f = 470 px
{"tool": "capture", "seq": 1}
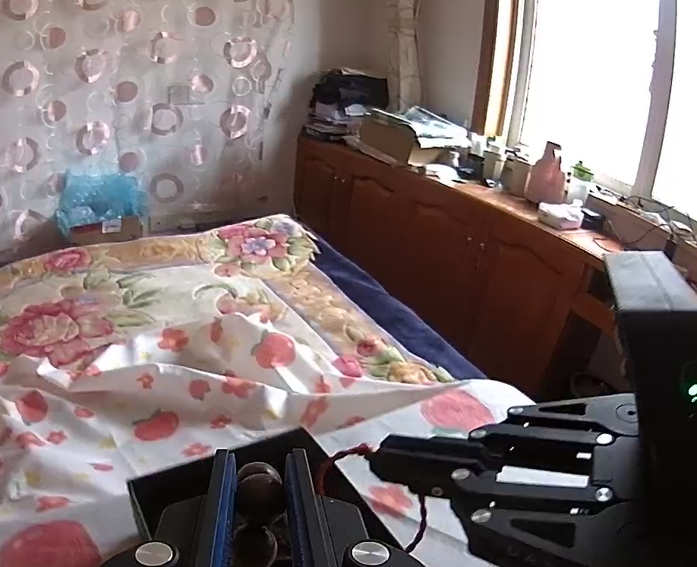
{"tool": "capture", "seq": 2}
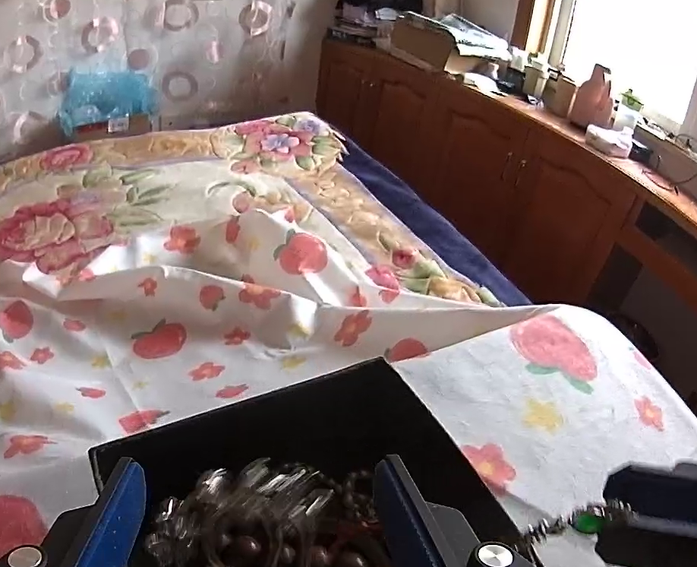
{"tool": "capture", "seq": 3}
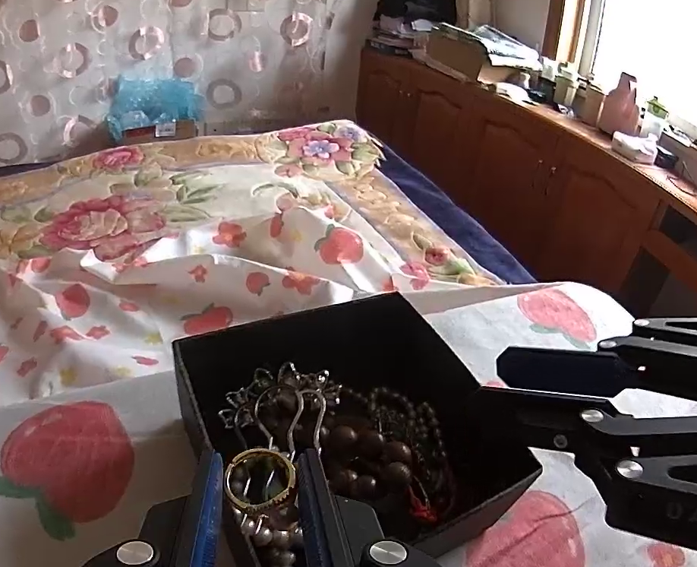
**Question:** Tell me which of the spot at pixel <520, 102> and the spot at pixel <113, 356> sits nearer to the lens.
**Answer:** The spot at pixel <113, 356>.

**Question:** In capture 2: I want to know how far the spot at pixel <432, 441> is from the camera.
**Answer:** 0.18 m.

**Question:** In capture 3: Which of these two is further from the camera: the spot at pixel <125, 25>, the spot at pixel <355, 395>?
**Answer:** The spot at pixel <125, 25>.

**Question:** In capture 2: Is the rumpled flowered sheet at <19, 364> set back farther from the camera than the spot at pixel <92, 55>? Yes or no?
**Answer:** No.

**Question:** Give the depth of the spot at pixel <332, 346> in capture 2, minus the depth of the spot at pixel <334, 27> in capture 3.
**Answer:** -1.35 m.

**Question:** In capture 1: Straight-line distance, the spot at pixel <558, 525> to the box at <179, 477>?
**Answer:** 0.22 m.

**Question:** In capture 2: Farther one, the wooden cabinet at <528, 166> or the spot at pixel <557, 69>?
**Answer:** The spot at pixel <557, 69>.

